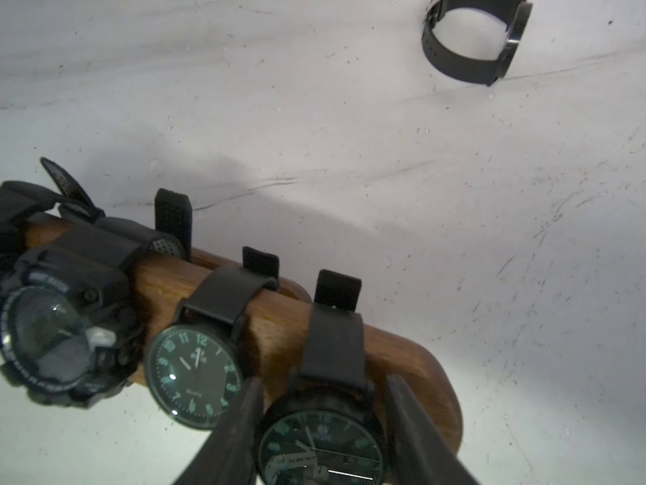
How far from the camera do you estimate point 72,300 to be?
3.60 inches

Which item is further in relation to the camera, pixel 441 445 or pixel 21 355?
pixel 21 355

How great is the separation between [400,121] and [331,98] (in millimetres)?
55

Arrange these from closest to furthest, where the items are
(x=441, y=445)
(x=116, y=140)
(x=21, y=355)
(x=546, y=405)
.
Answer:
(x=441, y=445) < (x=21, y=355) < (x=546, y=405) < (x=116, y=140)

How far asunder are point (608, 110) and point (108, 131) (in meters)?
0.377

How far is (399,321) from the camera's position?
0.605 feet

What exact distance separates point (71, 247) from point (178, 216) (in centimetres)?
4.5

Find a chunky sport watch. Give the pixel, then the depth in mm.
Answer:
(53, 336), 96 mm

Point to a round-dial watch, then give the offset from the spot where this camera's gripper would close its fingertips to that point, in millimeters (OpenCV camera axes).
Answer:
(194, 374), offset (-46, -5, 1)

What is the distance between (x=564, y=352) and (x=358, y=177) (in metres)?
0.171

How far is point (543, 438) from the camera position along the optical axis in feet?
0.564

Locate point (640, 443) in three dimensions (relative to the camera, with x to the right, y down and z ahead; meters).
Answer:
(0.193, 0.113, 0.169)

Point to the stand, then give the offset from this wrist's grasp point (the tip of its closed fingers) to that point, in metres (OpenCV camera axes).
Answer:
[426, 360], offset (0.038, -0.008, 0.005)

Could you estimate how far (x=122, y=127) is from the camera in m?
0.214

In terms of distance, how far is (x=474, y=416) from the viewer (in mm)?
176

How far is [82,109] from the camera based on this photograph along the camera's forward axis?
218 mm

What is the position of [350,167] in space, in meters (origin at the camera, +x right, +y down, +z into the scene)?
(0.020, -0.051, 0.199)

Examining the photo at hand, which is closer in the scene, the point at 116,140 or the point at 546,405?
the point at 546,405

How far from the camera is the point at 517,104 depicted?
19.9 cm

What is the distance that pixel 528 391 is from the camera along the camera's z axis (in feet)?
0.575
